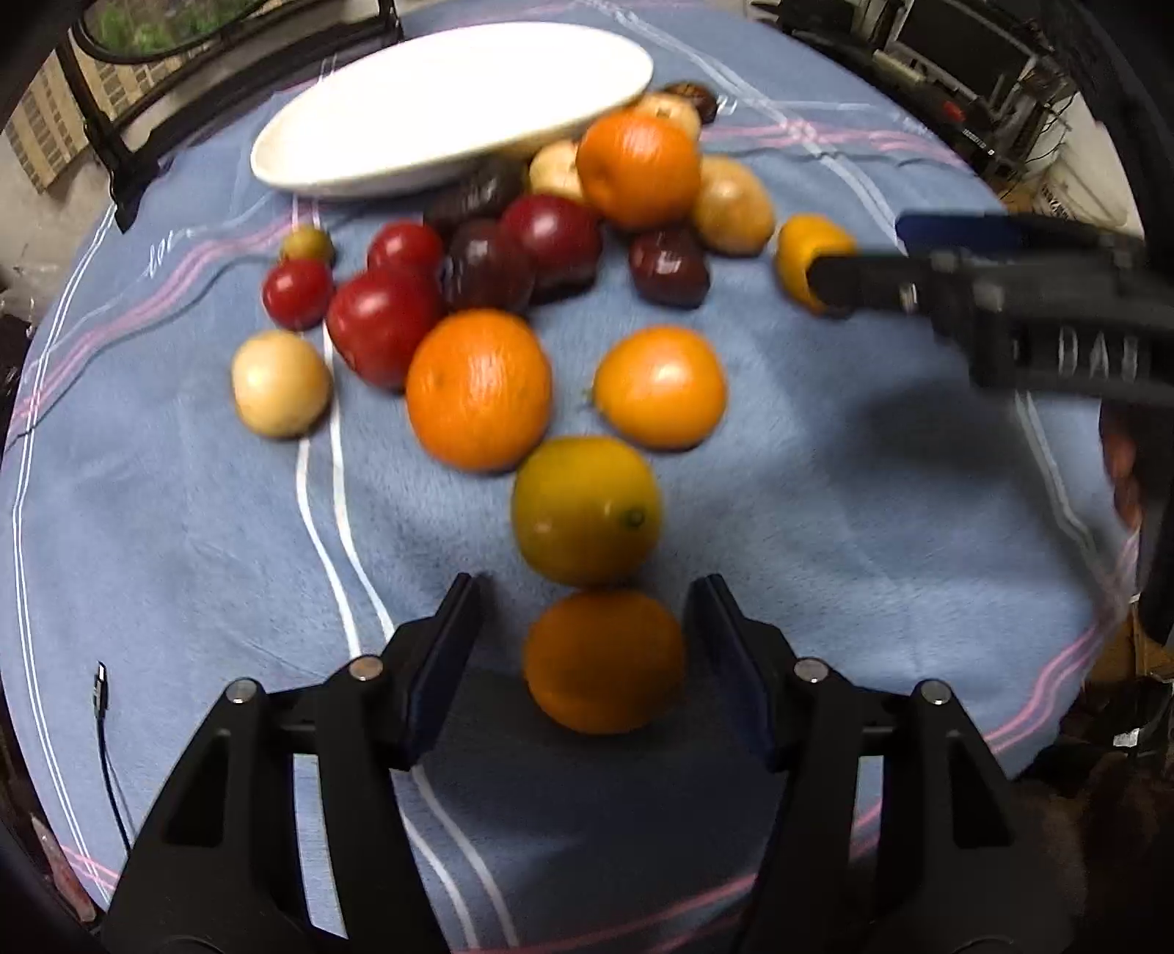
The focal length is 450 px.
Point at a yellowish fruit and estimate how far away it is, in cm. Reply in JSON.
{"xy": [585, 505], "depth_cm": 9.9}
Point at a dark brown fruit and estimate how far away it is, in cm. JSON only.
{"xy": [670, 273], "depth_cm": 14.6}
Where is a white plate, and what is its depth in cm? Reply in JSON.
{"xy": [401, 120], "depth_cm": 20.9}
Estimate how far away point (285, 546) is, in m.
0.125
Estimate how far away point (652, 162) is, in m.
0.123
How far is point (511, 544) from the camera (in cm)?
12.8
